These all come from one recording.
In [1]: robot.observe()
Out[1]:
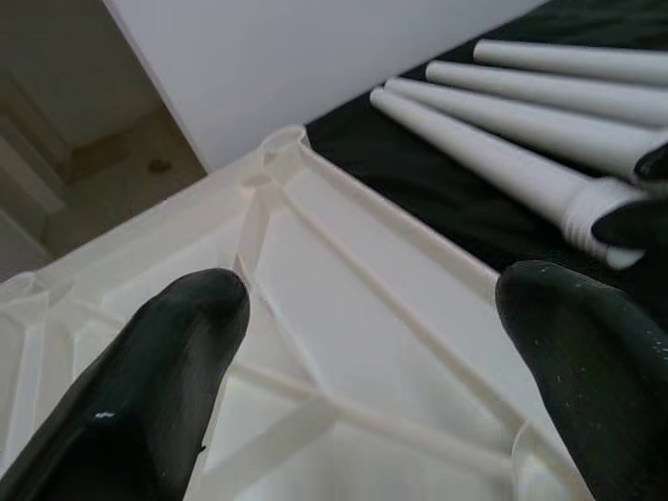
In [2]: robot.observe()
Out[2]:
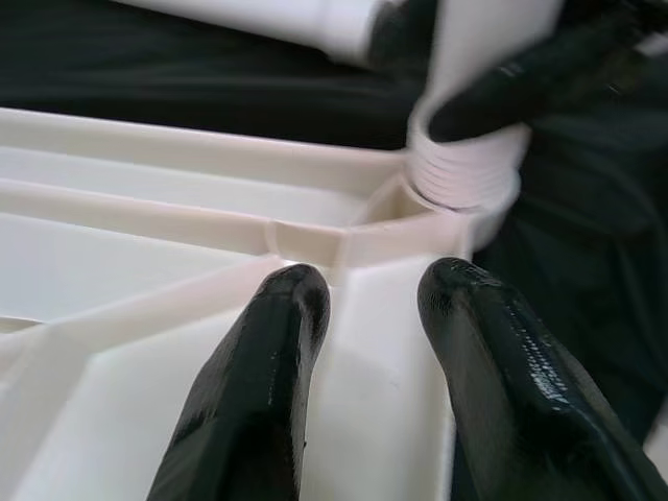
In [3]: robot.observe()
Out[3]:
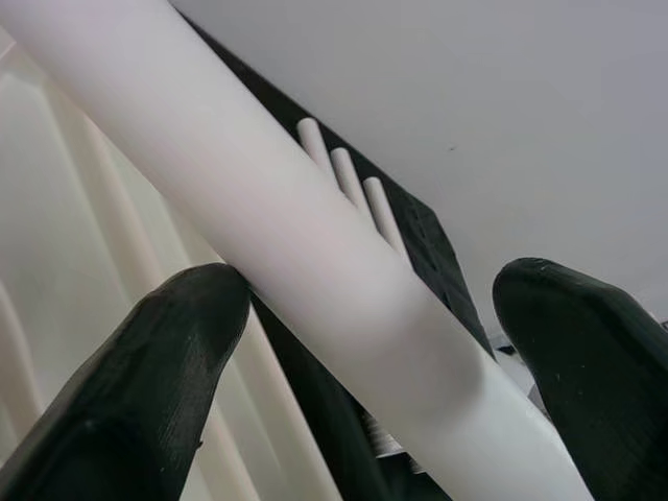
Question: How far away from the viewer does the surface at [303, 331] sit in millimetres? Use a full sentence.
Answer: The z-distance from the camera to the surface at [303, 331] is 97 mm.

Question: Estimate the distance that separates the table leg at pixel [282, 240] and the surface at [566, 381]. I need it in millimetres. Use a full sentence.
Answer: A straight line from the table leg at pixel [282, 240] to the surface at [566, 381] would be 61 mm long.

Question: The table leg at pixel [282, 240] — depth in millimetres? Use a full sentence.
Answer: The distance from the camera to the table leg at pixel [282, 240] is 91 mm.

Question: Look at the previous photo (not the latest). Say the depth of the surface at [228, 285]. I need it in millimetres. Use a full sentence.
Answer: The estimated depth of the surface at [228, 285] from the camera is 169 mm.

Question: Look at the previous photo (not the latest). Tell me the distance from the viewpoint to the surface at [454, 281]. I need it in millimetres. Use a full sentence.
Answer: Looking through the camera, the surface at [454, 281] is about 84 mm away.

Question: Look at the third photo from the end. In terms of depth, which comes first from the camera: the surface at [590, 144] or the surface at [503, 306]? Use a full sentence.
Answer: Of the two, the surface at [590, 144] and the surface at [503, 306], the one nearest the camera is the surface at [503, 306].

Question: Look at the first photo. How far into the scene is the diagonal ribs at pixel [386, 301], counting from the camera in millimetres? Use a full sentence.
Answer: The camera's distance to the diagonal ribs at pixel [386, 301] comes out to 268 mm.

